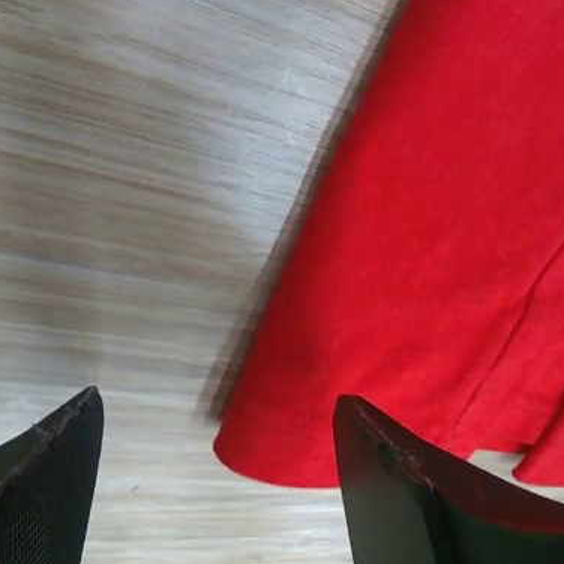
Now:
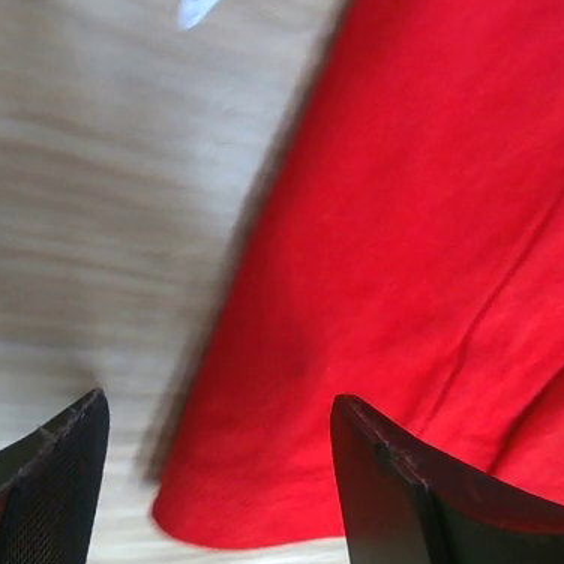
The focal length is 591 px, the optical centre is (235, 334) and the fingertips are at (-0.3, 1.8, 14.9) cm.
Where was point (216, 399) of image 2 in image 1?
[283, 336]
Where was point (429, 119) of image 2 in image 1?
[509, 55]
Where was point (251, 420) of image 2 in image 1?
[318, 357]
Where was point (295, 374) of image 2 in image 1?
[362, 314]
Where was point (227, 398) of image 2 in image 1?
[294, 335]
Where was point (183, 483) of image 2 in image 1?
[247, 420]
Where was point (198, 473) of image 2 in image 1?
[263, 409]
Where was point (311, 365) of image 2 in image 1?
[378, 306]
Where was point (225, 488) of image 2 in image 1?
[290, 424]
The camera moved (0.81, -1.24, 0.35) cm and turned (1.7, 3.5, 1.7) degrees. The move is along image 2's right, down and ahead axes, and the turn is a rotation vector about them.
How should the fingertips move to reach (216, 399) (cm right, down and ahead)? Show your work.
Same point in image 1: (283, 336)
Lens distortion: small
With the camera's turn undone = (283, 336) rotated by (-1.7, -3.5, -1.7) degrees = (247, 353)
Disparity in y = 353 - 399 = -46 px
Pixels from centre = 353 - 334 = 19 px
Depth = (focal length * move down - pixels from centre * move ahead) / disparity = (591 * (-1.24) - 19 * 0.35) / (-46) = (-732.84 - 6.65) / (-46) = -739.49 / (-46) = 16.1 cm
Right of the camera = (x - centre x) * depth / focal length = (216 - 235) * 16.1 / 591 = -0.5 cm
Down from the camera = (y - centre y) * depth / focal length = (399 - 334) * 16.1 / 591 = 1.8 cm
From the fingertips = (right, down, depth) - fingertips = (-0.5, 1.8, 16.1) - (-0.3, 1.8, 14.9) = (-0.2, 0.0, 1.2) cm
Between the fingers? maybe
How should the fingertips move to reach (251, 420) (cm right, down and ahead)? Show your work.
Same point in image 1: (318, 357)
Lens distortion: small
With the camera's turn undone = (318, 357) rotated by (-1.7, -3.5, -1.7) degrees = (282, 372)
Disparity in y = 372 - 420 = -48 px
Pixels from centre = 372 - 334 = 38 px
Depth = (focal length * move down - pixels from centre * move ahead) / disparity = (591 * (-1.24) - 38 * 0.35) / (-48) = (-732.84 - 13.3) / (-48) = -746.14 / (-48) = 15.5 cm
Right of the camera = (x - centre x) * depth / focal length = (251 - 235) * 15.5 / 591 = 0.4 cm
Down from the camera = (y - centre y) * depth / focal length = (420 - 334) * 15.5 / 591 = 2.3 cm
From the fingertips = (right, down, depth) - fingertips = (0.4, 2.3, 15.5) - (-0.3, 1.8, 14.9) = (0.7, 0.5, 0.6) cm
Between the fingers? yes
